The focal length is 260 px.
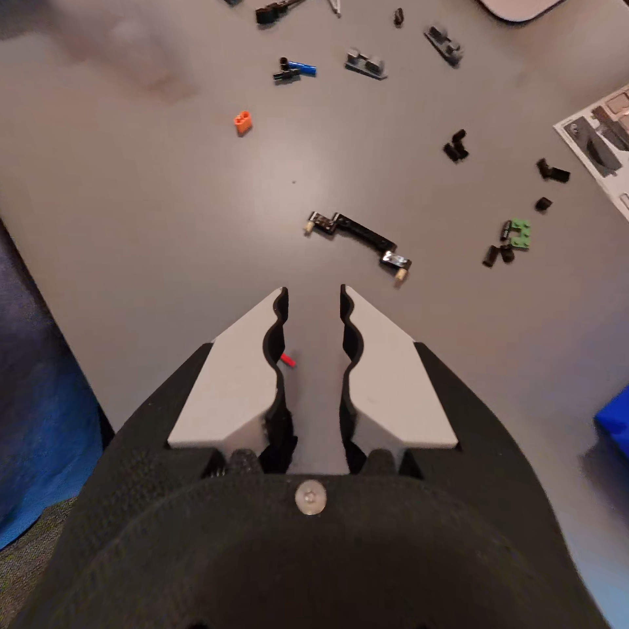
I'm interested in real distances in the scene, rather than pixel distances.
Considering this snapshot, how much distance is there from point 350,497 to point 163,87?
31.7 cm

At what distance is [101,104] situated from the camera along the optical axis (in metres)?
0.22

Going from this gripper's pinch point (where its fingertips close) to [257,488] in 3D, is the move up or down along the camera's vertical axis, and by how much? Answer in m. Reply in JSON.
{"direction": "down", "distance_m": 0.048}

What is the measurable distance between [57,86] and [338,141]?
0.784 feet

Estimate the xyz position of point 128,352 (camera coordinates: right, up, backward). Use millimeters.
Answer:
(-136, -28, -193)

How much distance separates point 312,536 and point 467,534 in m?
0.03

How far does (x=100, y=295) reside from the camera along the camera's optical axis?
198 mm

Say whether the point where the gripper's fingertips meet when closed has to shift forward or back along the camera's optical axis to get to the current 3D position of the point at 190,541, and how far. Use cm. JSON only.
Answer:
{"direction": "back", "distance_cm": 10.9}

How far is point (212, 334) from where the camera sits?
19.7cm

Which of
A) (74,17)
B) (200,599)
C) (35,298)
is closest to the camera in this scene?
(200,599)

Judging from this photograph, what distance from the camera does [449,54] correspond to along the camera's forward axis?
9.31 inches

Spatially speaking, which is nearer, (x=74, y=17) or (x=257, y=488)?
(x=257, y=488)

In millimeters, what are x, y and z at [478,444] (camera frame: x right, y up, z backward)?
(39, -31, -62)

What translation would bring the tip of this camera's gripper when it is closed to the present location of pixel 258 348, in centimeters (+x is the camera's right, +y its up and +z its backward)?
(-1.9, -2.7, 6.3)

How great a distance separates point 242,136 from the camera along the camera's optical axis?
8.71 inches

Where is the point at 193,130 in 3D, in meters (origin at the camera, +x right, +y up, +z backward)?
(-0.101, 0.153, -0.220)

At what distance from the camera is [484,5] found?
24.9cm

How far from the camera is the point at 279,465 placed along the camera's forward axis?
18.5 cm

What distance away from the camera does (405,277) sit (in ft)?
0.69

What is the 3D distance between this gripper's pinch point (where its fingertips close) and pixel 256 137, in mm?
158

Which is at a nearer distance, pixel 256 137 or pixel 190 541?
pixel 190 541

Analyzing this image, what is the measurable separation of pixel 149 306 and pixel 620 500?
0.37 m

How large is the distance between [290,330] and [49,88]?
0.29 m

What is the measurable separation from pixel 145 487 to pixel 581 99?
403 mm

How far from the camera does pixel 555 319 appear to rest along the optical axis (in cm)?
20.8

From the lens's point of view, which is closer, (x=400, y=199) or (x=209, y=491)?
(x=209, y=491)

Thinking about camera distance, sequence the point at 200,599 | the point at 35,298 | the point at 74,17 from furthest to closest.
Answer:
the point at 74,17 > the point at 35,298 > the point at 200,599
